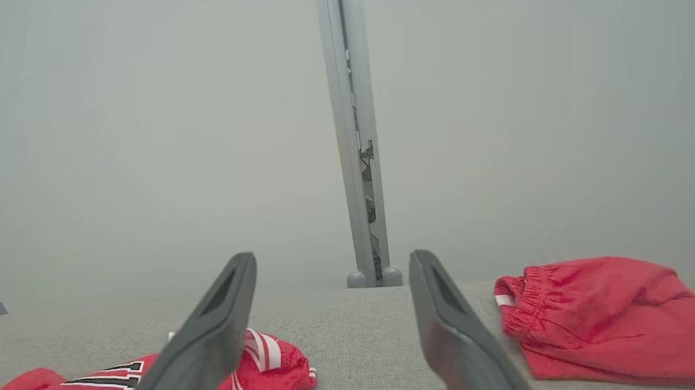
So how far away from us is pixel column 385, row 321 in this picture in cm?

39.0 cm

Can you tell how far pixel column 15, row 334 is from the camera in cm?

46.5 cm

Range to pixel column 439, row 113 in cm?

66.8 cm

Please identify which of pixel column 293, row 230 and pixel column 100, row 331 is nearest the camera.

Pixel column 100, row 331

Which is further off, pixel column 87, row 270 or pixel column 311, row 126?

Pixel column 87, row 270

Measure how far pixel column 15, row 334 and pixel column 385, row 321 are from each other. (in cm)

49.6 cm

